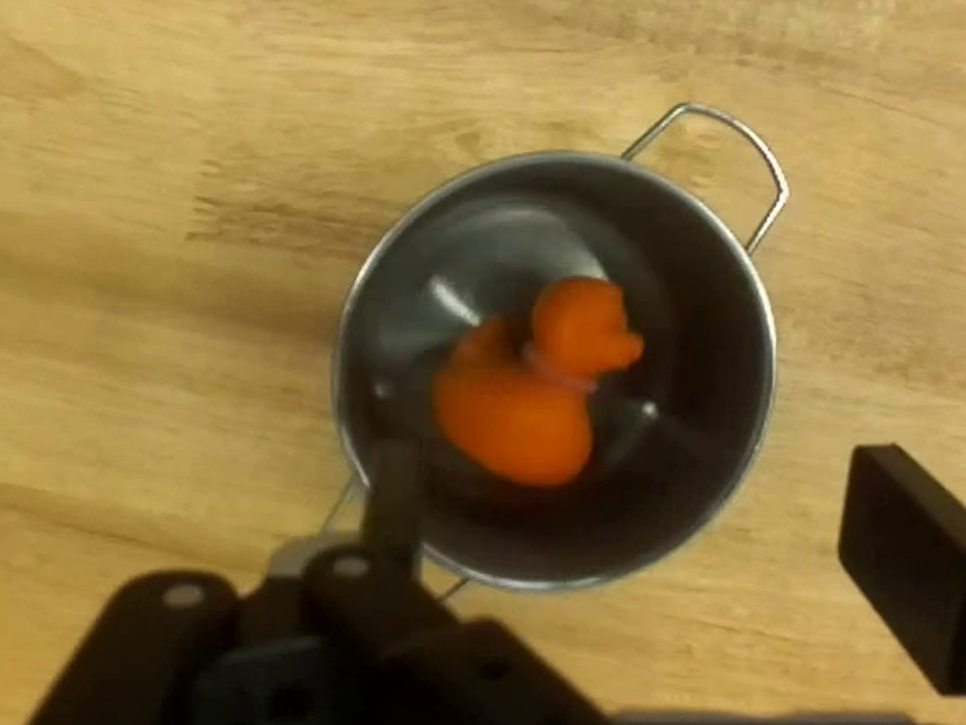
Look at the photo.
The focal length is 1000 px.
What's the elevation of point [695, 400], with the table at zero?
Its height is 3.0 cm.
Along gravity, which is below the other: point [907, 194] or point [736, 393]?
Point [907, 194] is lower.
